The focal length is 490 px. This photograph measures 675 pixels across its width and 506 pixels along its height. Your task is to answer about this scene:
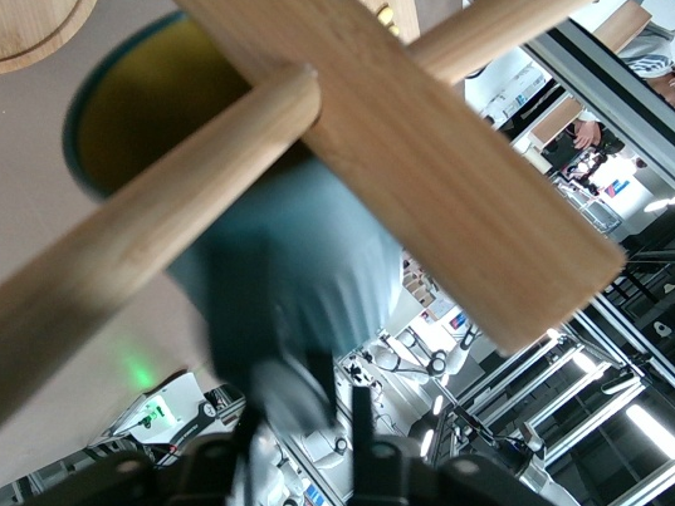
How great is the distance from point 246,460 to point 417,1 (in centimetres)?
59.1

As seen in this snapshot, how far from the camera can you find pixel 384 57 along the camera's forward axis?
77mm

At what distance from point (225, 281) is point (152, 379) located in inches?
43.58

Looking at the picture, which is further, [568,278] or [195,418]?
[195,418]

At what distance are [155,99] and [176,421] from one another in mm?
1174

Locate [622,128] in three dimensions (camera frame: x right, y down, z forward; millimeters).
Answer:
(295, -129, 497)

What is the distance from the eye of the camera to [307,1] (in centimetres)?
8.1

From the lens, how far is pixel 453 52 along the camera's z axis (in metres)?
0.08

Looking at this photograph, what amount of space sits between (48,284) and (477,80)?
3.682 ft

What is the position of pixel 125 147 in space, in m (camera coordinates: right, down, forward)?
(-0.051, -0.025, 0.117)

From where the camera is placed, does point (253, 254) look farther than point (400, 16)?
No

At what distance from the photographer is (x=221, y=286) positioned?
4.01 inches

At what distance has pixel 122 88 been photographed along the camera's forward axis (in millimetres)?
119

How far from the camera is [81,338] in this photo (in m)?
0.07

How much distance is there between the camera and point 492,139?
7.3 cm

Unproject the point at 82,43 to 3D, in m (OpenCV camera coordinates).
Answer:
(-0.170, -0.140, 0.322)

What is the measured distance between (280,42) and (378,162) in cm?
2.7

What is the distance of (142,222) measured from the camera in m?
0.07

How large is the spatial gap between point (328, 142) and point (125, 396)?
3.684 ft

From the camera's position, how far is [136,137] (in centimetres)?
11.7

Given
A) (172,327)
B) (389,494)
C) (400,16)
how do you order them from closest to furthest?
(389,494), (400,16), (172,327)

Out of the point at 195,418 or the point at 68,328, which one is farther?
the point at 195,418

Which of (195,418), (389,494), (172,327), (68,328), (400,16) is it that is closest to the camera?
(68,328)
